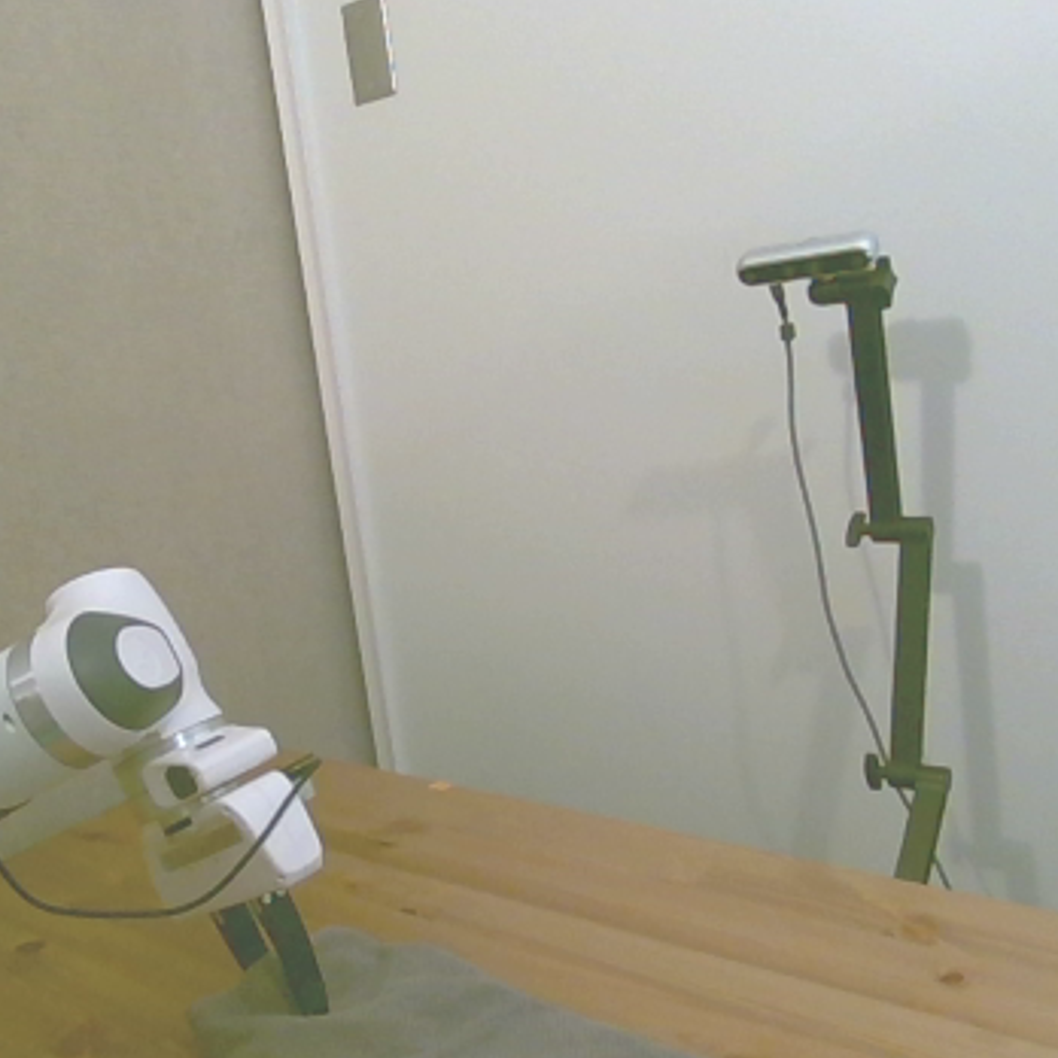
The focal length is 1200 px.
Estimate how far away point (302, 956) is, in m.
0.828
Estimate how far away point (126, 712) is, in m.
0.753
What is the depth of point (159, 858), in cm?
91.2
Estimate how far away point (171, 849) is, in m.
0.894
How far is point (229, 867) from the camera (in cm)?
82.9
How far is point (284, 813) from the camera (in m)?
0.794
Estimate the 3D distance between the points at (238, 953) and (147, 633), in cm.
25.5
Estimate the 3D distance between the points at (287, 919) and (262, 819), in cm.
8.7
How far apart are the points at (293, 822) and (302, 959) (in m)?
0.106
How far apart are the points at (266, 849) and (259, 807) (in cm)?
2.8
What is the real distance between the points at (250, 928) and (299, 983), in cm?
7.8
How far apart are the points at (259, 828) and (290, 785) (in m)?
0.039
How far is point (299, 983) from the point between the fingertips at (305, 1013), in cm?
4.7
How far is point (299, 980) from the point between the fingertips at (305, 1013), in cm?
4.9
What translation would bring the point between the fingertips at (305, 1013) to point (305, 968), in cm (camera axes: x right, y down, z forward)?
0.3, -4.2, -3.2
